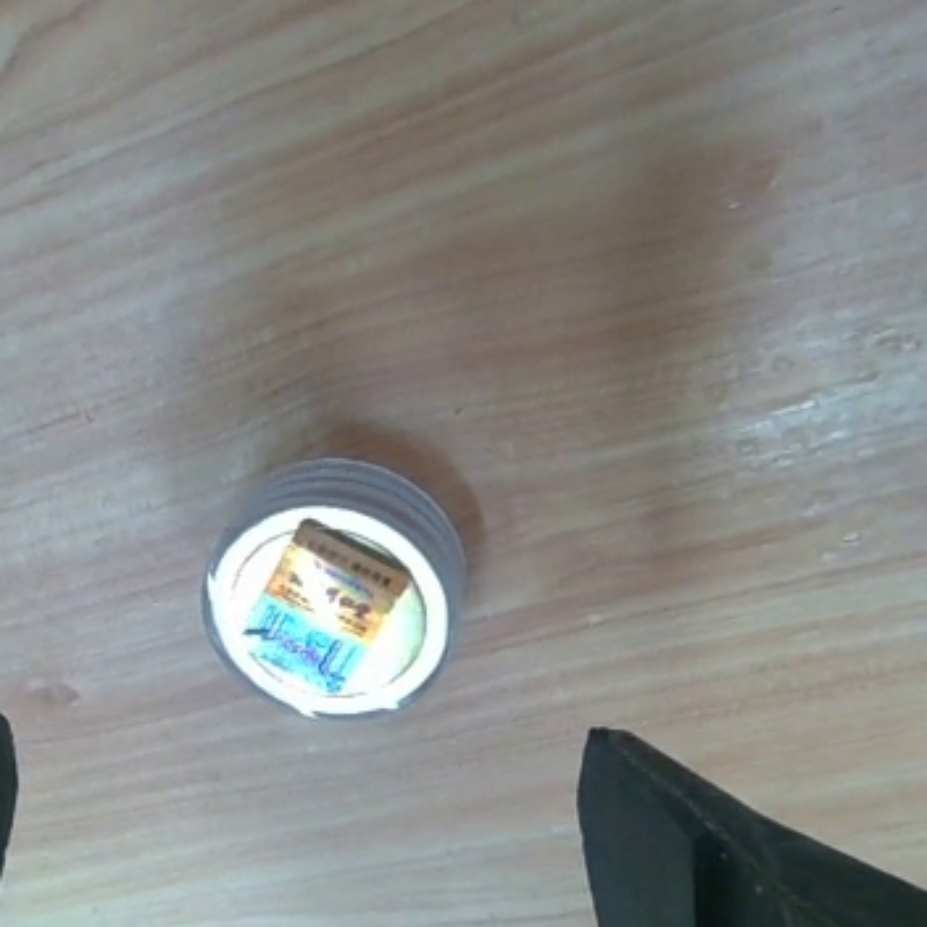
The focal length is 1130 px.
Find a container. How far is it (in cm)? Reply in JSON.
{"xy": [335, 564], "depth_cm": 16.5}
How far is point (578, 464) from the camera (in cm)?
16.7
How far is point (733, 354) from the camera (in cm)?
15.6
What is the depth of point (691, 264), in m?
0.150
